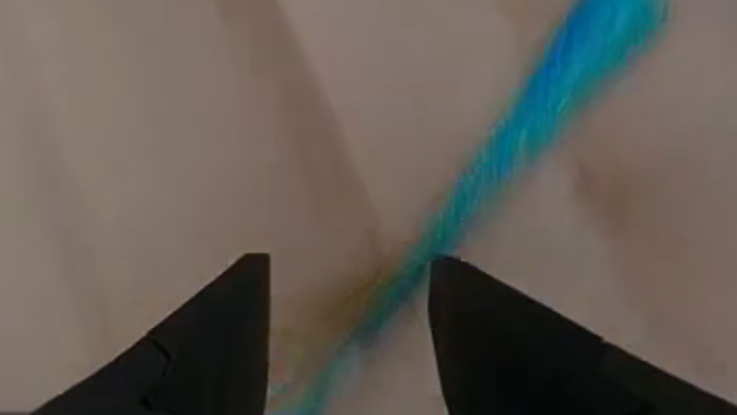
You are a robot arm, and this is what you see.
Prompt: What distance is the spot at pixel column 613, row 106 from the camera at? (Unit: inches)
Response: It's roughly 6.3 inches from the lens.

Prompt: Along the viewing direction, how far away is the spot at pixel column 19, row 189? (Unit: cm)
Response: The spot at pixel column 19, row 189 sits about 15.1 centimetres away.

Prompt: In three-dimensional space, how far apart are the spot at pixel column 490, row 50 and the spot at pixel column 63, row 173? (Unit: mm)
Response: Just about 104 millimetres.

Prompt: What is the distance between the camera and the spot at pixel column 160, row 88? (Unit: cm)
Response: Around 15.2 centimetres.

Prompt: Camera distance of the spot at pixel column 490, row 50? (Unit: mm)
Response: About 157 millimetres.

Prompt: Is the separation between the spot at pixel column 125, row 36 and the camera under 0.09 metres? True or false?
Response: False.

